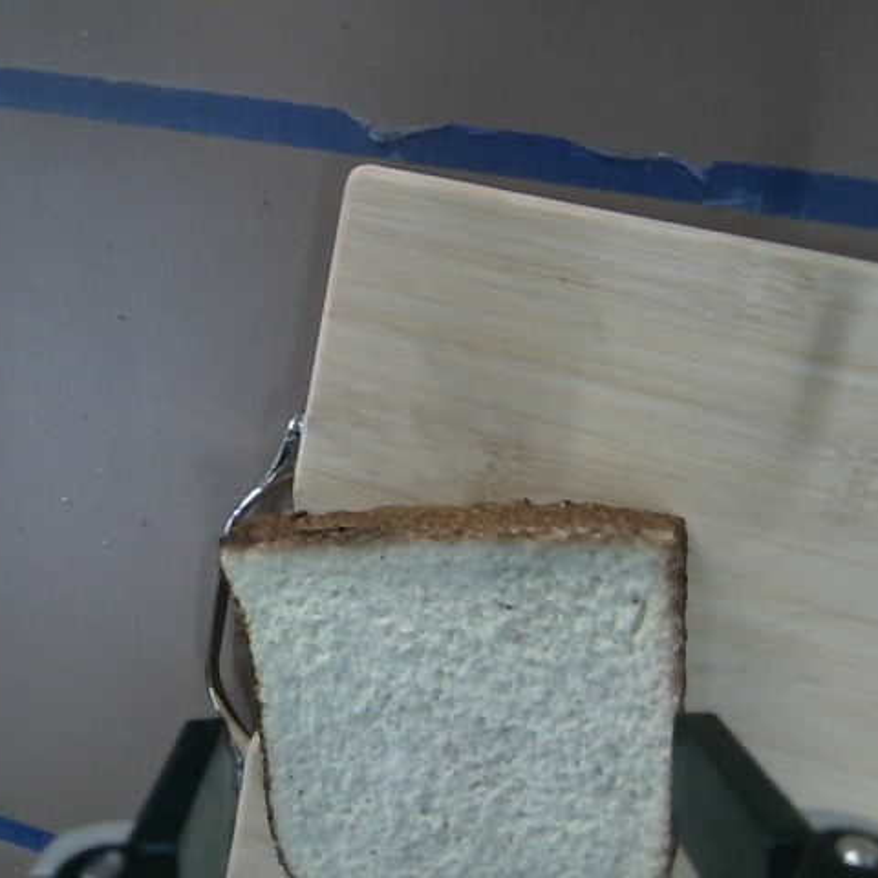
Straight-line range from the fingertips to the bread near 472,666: 3.9 cm.
